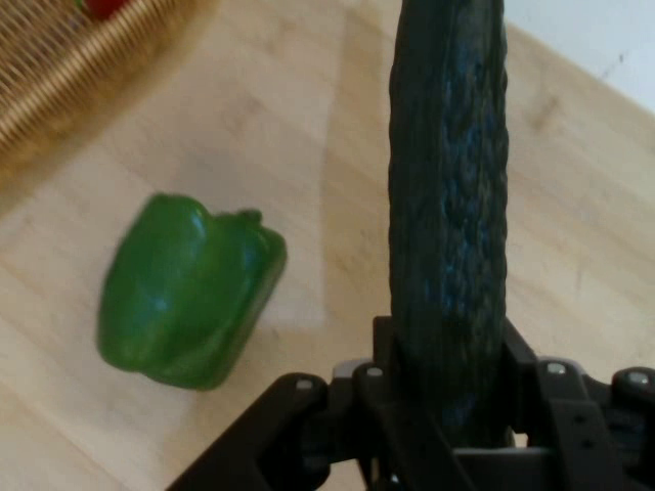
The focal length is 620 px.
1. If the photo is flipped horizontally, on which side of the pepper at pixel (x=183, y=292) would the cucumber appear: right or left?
left
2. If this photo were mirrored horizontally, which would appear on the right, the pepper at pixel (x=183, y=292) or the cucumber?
the pepper
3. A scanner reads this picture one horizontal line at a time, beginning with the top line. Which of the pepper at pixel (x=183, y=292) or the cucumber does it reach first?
the cucumber
